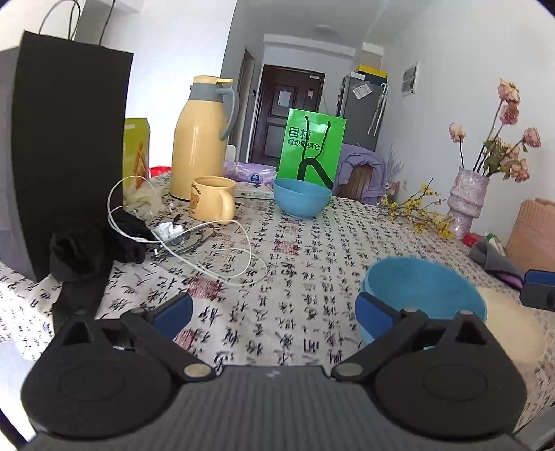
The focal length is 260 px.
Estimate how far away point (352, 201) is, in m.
0.898
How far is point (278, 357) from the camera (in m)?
0.245
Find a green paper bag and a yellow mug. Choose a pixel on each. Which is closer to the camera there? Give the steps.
Green paper bag: pixel (313, 159), depth: about 75.1 cm
Yellow mug: pixel (212, 194), depth: about 49.7 cm
Compare the depths: 49.7 < 75.1
Closer: yellow mug
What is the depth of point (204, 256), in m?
0.402
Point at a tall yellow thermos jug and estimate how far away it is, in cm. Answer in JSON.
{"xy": [203, 129], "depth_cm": 56.3}
